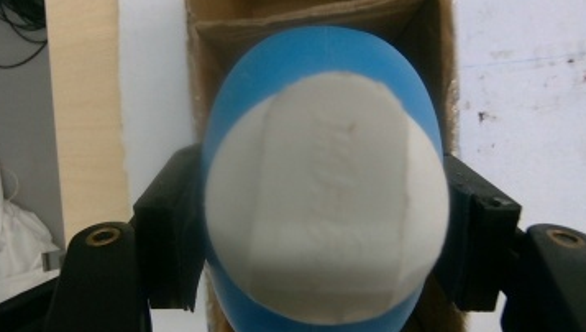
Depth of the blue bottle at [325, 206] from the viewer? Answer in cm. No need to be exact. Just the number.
6
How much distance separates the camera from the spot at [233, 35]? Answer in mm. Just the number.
142
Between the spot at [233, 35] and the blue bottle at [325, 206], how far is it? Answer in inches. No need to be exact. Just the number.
4
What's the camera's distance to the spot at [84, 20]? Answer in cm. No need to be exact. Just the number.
33
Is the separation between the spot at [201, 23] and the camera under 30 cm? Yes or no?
Yes.
